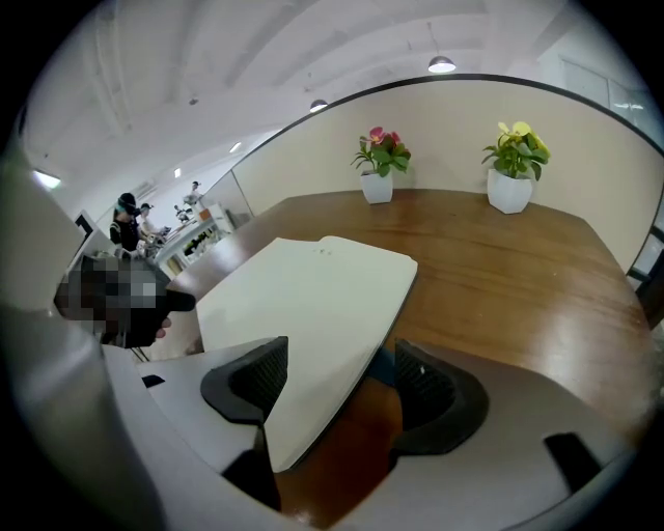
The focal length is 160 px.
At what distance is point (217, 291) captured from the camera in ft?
0.731

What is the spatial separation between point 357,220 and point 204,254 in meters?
0.495

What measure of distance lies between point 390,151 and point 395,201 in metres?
0.105

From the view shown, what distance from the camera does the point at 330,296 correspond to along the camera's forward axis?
0.153 metres

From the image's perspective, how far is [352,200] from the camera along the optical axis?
0.393 m

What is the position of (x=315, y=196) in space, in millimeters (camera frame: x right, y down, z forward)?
(-84, -236, 530)

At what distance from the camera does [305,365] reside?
0.108 meters

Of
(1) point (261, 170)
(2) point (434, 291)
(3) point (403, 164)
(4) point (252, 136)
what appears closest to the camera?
(2) point (434, 291)

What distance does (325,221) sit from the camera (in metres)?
0.328

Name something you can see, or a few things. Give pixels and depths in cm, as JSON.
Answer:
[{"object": "notebook", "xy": [310, 290], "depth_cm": 16.6}]

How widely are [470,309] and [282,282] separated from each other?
204mm

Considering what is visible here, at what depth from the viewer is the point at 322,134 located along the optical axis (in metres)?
0.397

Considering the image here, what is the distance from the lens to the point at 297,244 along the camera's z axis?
0.882ft

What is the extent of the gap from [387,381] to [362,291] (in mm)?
79

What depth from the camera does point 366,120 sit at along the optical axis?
0.311 m

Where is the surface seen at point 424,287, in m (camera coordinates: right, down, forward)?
(0.084, 0.025, 0.143)

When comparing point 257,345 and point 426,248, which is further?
point 426,248

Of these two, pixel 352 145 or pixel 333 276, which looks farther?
pixel 352 145
